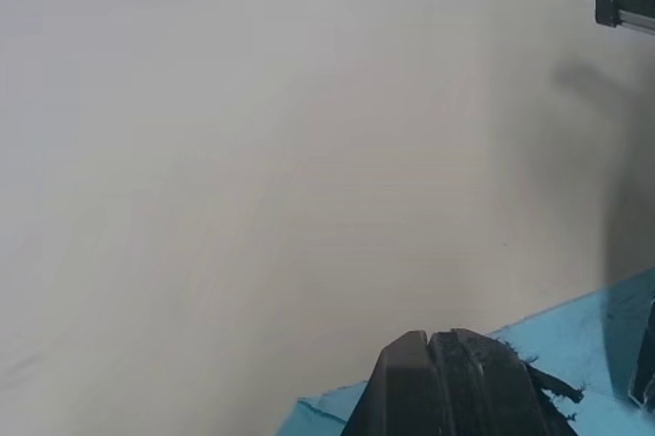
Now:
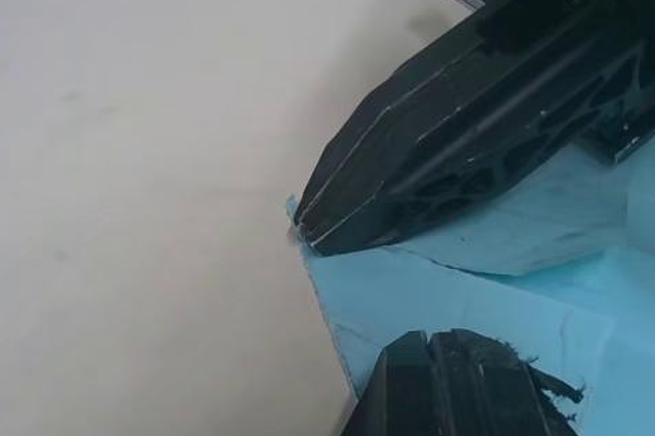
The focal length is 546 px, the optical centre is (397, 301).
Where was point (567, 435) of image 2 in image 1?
on the gripper
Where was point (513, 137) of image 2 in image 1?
moved
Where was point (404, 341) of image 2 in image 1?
on the gripper
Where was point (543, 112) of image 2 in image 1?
moved
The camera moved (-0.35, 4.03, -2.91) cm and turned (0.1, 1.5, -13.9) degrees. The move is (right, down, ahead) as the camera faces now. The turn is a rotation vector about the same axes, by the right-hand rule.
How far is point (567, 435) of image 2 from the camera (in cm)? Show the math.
In image 1: it moves with the camera, so can't triangulate
Depth by eye ≈ 6.8 cm
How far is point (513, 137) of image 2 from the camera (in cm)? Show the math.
In image 1: it moved, so can't triangulate
Depth by eye ≈ 9.5 cm
